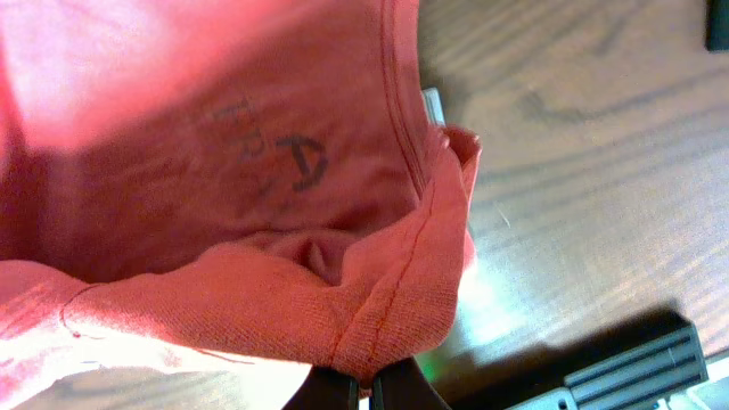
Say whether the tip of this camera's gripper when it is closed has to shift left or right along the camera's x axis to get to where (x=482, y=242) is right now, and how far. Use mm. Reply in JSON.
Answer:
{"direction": "right", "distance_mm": 87}

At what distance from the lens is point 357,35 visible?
0.722 ft

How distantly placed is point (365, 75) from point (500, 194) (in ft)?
0.396

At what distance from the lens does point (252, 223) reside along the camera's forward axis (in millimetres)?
244

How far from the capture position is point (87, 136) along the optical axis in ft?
0.769

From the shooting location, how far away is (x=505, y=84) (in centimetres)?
23.1

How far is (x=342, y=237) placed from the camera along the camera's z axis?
0.234 m

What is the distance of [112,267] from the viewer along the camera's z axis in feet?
0.833

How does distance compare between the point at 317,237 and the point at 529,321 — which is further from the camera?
the point at 529,321

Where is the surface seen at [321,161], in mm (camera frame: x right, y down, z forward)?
(-25, -27, 236)

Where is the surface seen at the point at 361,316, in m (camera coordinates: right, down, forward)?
(0.000, 0.026, 0.087)

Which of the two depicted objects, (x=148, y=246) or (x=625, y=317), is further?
(x=625, y=317)

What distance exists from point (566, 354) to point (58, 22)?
0.418 m

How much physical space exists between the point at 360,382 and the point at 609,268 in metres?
0.280

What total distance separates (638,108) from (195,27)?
0.926 ft

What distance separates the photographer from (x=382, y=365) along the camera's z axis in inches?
2.57

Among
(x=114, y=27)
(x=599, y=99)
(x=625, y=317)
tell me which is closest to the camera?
(x=114, y=27)

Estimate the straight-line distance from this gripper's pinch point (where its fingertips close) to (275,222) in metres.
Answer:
0.161

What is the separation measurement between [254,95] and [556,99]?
191 millimetres

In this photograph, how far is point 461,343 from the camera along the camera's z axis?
28.9 cm

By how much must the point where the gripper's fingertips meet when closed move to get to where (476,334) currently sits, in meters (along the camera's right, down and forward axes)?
(0.090, 0.067, 0.192)

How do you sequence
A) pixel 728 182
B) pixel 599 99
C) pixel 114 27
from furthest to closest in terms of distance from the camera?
pixel 728 182 → pixel 599 99 → pixel 114 27

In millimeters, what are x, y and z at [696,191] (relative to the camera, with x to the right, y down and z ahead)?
(236, -8, 258)

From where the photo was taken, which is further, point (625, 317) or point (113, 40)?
point (625, 317)

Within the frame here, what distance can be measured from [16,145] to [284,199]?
173 millimetres

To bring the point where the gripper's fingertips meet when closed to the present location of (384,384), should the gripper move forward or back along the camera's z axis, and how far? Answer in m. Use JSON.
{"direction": "back", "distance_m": 0.036}

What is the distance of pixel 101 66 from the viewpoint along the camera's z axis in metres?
0.222
